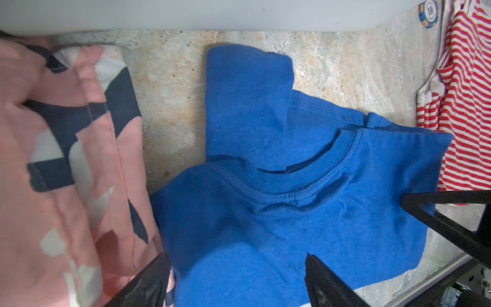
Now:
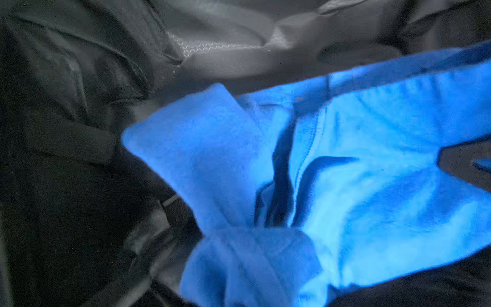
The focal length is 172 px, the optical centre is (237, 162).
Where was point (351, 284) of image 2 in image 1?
moved
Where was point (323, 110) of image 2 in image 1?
moved
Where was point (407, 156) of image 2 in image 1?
out of view
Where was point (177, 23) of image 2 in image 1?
out of view
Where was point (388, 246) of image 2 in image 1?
out of view
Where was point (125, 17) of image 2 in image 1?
out of view
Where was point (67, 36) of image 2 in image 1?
out of view
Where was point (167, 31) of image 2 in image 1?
out of view
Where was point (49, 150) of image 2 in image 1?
out of view
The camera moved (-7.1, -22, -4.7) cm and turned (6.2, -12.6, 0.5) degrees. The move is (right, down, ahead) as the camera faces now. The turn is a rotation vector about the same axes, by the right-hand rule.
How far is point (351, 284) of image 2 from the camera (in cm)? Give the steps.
Same point in image 1: it moved, so can't triangulate
Estimated depth ≈ 6.9 cm
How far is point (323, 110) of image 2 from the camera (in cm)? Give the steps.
Same point in image 1: it moved, so can't triangulate
Estimated depth ≈ 10.9 cm
